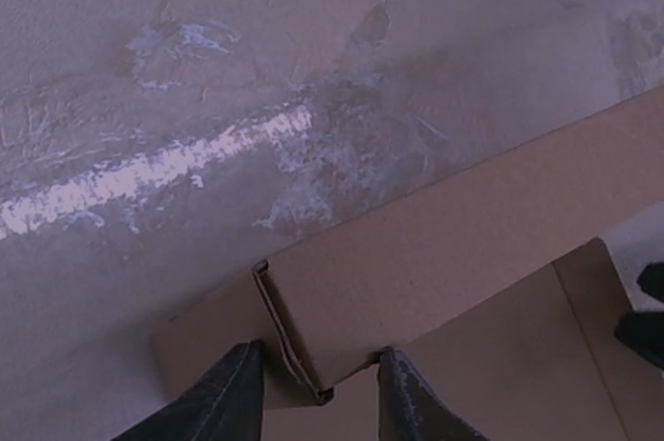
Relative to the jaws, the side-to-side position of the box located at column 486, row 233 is 0.039 metres right.
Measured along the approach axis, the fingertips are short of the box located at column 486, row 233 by 0.028 metres.
